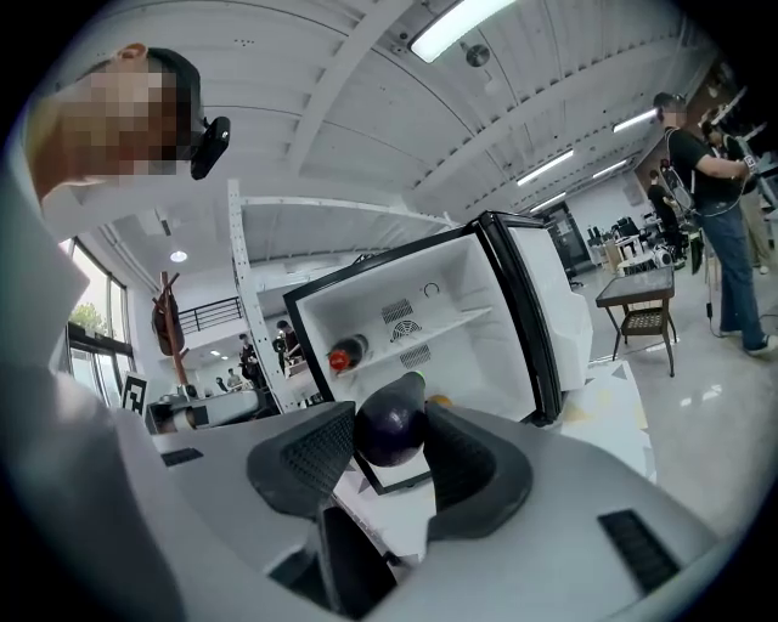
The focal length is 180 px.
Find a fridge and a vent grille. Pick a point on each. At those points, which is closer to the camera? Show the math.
Fridge: at (474, 305), depth ≈ 43.6 cm
Vent grille: at (419, 355), depth ≈ 53.0 cm
Comparison: 43.6 < 53.0
Closer: fridge
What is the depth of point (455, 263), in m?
0.44
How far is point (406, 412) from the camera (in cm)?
9.9
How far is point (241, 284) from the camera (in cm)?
54.9
